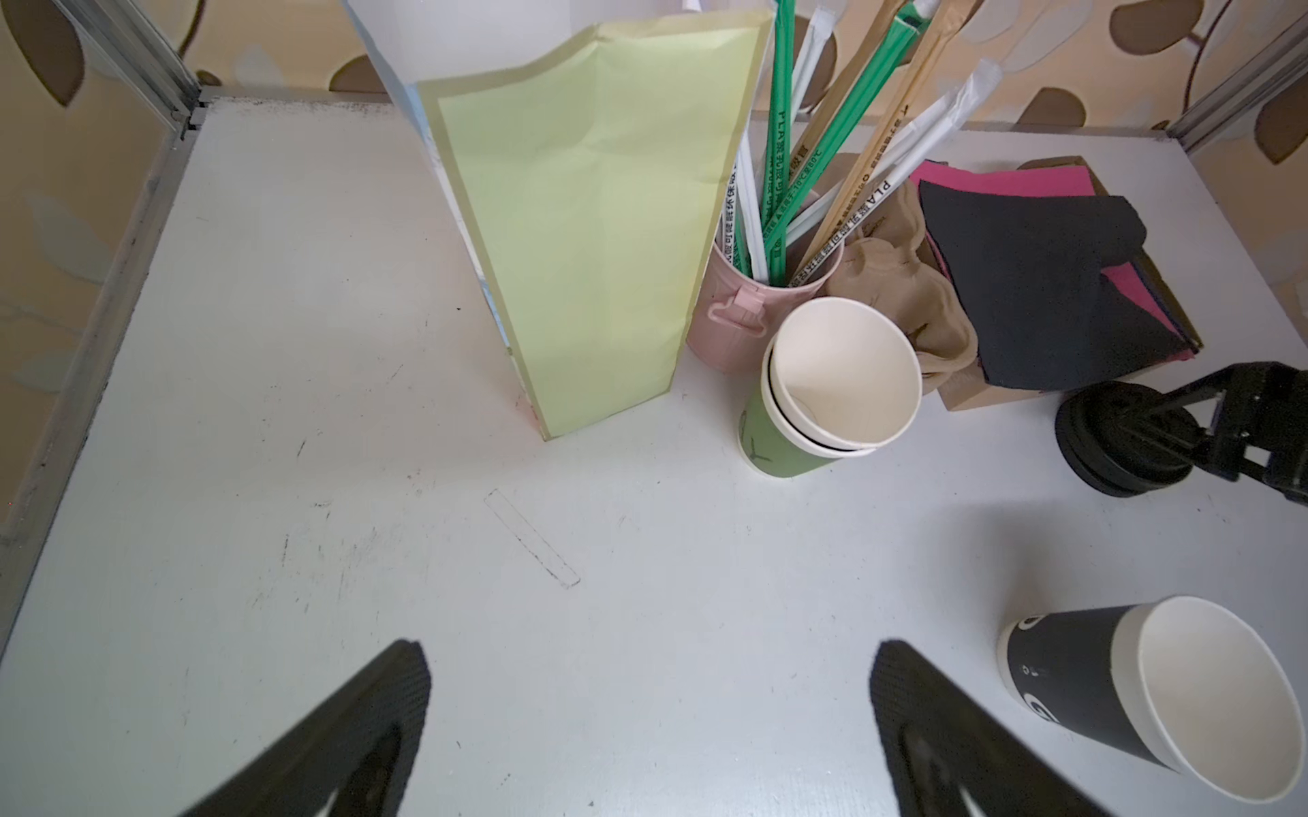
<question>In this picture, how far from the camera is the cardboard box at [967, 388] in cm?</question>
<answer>approximately 37.8 cm</answer>
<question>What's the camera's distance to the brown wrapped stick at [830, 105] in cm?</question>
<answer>approximately 27.7 cm</answer>
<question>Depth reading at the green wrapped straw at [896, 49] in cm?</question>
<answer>approximately 23.5 cm</answer>
